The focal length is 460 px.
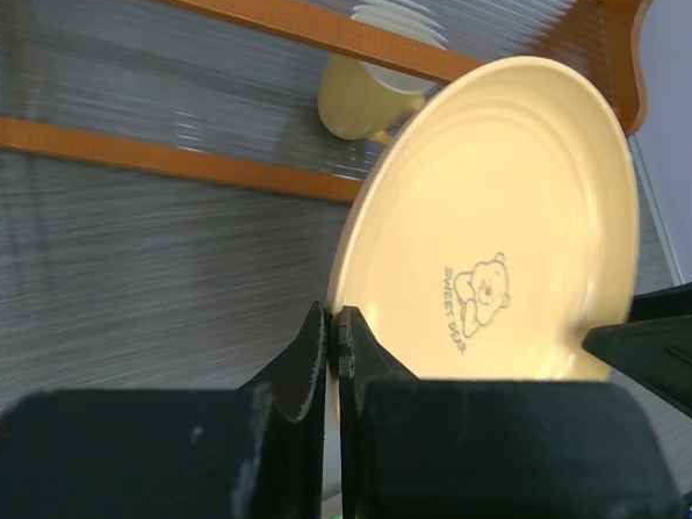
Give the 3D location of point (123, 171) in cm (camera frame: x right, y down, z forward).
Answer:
(-17.2, -6.8, 35.0)

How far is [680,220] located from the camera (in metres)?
0.667

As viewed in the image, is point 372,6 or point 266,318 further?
point 266,318

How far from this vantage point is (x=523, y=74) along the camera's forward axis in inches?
6.77

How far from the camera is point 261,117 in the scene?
40.3 centimetres

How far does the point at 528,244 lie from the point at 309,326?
14.8 cm

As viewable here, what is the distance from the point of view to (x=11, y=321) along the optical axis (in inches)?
11.88

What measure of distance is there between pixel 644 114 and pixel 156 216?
15.31 inches

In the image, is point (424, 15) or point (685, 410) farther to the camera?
point (424, 15)

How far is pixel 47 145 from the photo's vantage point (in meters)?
0.313

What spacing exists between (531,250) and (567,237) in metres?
0.026

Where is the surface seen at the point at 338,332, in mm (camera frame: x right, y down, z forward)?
(-2, 18, 113)

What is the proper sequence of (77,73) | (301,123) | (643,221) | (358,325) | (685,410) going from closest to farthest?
(358,325) < (685,410) < (77,73) < (301,123) < (643,221)

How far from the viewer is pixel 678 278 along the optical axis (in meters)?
0.642

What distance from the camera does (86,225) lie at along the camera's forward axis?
1.087 feet

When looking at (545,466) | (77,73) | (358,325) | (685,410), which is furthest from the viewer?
(77,73)

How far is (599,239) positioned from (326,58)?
12.35 inches

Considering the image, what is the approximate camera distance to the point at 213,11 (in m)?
0.241

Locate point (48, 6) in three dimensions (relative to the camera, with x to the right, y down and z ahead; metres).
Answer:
(-0.232, -0.197, 0.350)

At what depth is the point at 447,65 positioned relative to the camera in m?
0.298

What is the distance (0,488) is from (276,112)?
0.410m

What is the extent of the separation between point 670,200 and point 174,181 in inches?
27.50

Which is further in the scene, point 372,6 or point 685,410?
point 372,6
